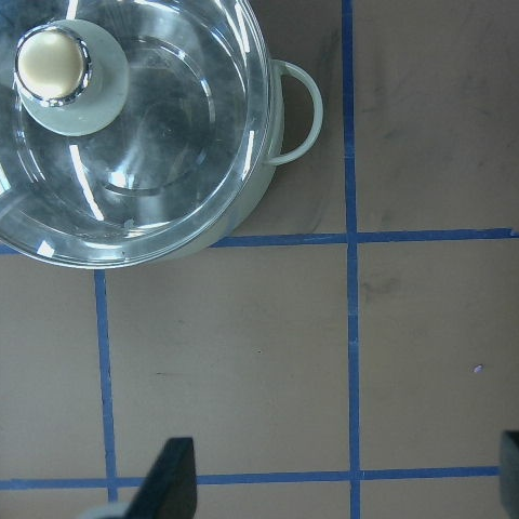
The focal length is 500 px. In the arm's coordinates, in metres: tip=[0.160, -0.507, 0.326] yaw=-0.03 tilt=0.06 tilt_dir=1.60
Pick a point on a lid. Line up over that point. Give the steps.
Lid: at (162, 162)
Going straight down, the gripper lands at: (321, 307)
Offset right in the picture ≈ -0.120 m
Offset up in the picture ≈ 0.125 m
Picture right, in the arm's axes = (cos(yaw), sin(yaw)) = (cos(-0.03), sin(-0.03)) = (1.000, -0.030)
Picture up, in the arm's axes = (-sin(yaw), cos(yaw)) = (0.030, 1.000)
Move = offset right × picture right + offset up × picture up = -0.120 × (1.000, -0.030) + 0.125 × (0.030, 1.000) = (-0.116, 0.129) m
New position = tip + move = (0.160, -0.507) + (-0.116, 0.129) = (0.044, -0.378) m
Distance to move = √((-0.116)² + 0.129²) = 0.173 m
Lined up already (within 0.02 m)? 0.173 ≥ 0.02, so no
